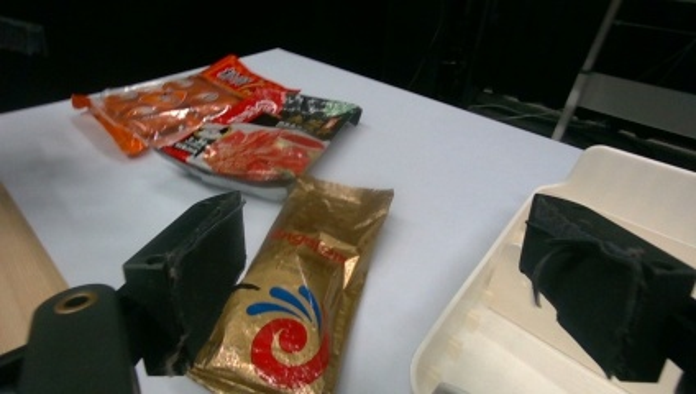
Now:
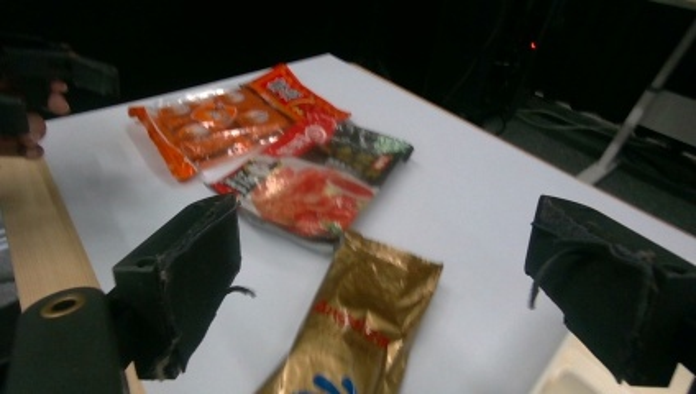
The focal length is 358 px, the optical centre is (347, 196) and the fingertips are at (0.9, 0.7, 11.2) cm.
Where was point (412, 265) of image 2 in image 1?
[364, 197]
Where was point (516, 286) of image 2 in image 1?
[466, 212]
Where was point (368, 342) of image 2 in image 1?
[324, 258]
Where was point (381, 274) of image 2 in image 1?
[335, 208]
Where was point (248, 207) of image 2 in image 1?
[199, 164]
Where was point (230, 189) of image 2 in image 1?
[181, 152]
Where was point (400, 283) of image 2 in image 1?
[353, 213]
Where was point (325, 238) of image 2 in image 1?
[278, 181]
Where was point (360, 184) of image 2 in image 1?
[311, 139]
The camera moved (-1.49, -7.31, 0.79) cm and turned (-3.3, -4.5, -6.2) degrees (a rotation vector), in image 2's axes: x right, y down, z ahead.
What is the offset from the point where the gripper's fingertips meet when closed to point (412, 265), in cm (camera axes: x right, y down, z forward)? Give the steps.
In image 1: (364, 197)
Lens distortion: small
Corrected for the turn = (364, 197) rotated by (3.3, 4.5, 6.2) degrees = (393, 180)
Disparity in y = 180 - 265 = -85 px
Pixels from centre = 180 - 196 = -16 px
Depth = (focal length × move down - pixels from centre × move ahead) / disparity = (358 × (-7.31) - (-16) × 0.79) / (-85) = (-2616.98 - (-12.64)) / (-85) = -2604.34 / (-85) = 30.6 cm
Right of the camera = (x - centre x) × depth / focal length = (412 - 347) × 30.6 / 358 = 5.6 cm
Down from the camera = (y - centre y) × depth / focal length = (265 - 196) × 30.6 / 358 = 5.9 cm
Offset = (right, down, depth) - fingertips = (5.6, 5.9, 30.6) - (0.9, 0.7, 11.2) = (4.7, 5.2, 19.4) cm
Is that point where the fingertips would close? no
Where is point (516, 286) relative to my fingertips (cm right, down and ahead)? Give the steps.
In image 1: (466, 212)
Lens distortion: small
Corrected for the turn = (466, 212) rotated by (3.3, 4.5, 6.2) degrees = (496, 206)
Disparity in y = 206 - 286 = -80 px
Pixels from centre = 206 - 196 = 10 px
Depth = (focal length × move down - pixels from centre × move ahead) / disparity = (358 × (-7.31) - 10 × 0.79) / (-80) = (-2616.98 - 7.9) / (-80) = -2624.88 / (-80) = 32.8 cm
Right of the camera = (x - centre x) × depth / focal length = (516 - 347) × 32.8 / 358 = 15.5 cm
Down from the camera = (y - centre y) × depth / focal length = (286 - 196) × 32.8 / 358 = 8.2 cm
Offset = (right, down, depth) - fingertips = (15.5, 8.2, 32.8) - (0.9, 0.7, 11.2) = (14.6, 7.5, 21.6) cm
Is that point where the fingertips would close? no
